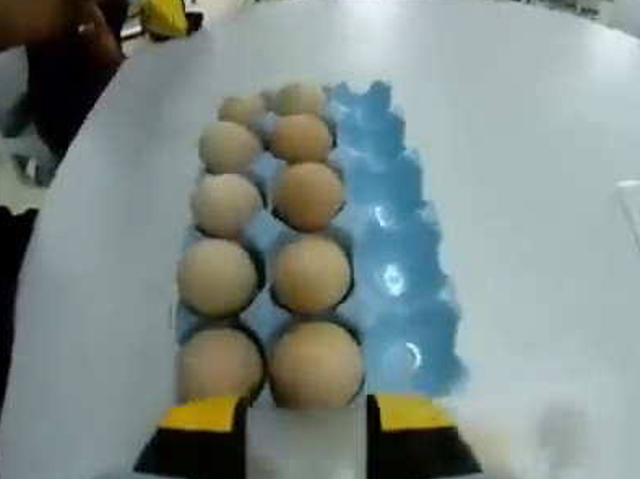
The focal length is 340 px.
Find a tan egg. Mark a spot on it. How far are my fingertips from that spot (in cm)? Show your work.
Where the fingertips would meet: pixel (335, 375), depth ≈ 12.8 cm
Tan egg: pixel (319, 362), depth ≈ 13.4 cm
Ahead = object depth - fingertip depth = 13.4 - 12.8 = 0.6 cm
Right of the fingertips ≈ -0.6 cm
Down from the fingertips ≈ -0.3 cm
Total distance = √(ahead² + right² + down²) = √(0.6² + (-0.6)² + (-0.3)²) = 0.9 cm
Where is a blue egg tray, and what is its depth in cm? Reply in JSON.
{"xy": [402, 314], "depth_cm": 16.5}
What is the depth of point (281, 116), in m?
0.242
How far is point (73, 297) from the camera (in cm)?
21.8
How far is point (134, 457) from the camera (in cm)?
15.0
